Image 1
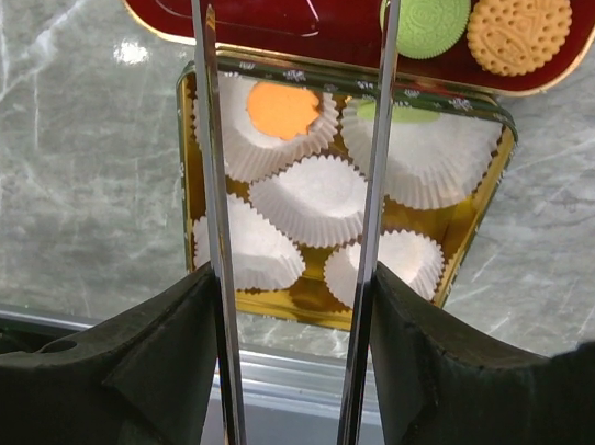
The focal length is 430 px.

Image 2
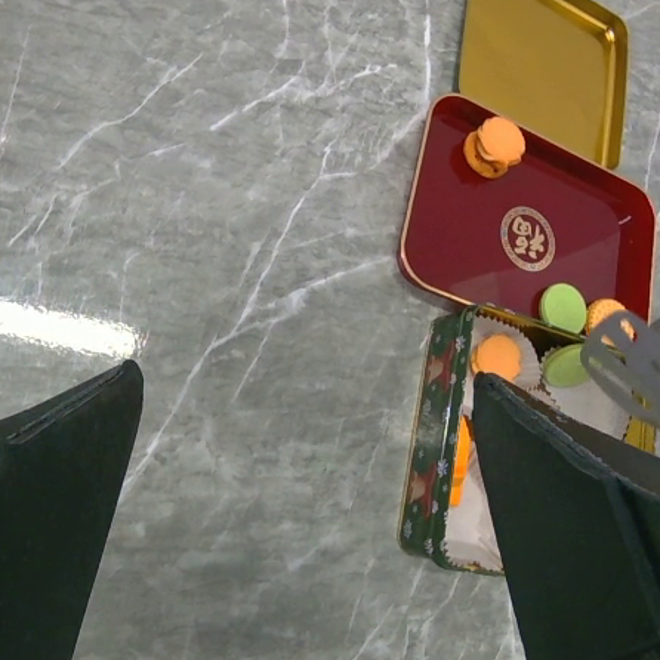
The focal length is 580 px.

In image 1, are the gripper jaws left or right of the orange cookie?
left
